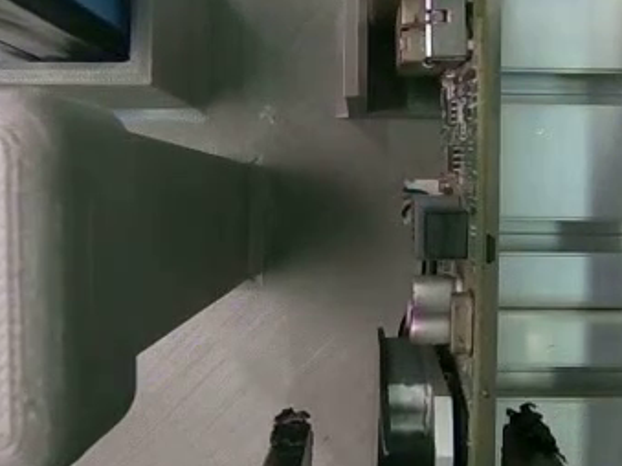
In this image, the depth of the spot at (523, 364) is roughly 194 mm.
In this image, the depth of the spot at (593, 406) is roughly 192 mm.
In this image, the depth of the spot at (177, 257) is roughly 93 mm.
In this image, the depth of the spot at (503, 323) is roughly 194 mm.
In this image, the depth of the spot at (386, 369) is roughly 126 mm.
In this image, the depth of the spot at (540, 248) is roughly 192 mm.
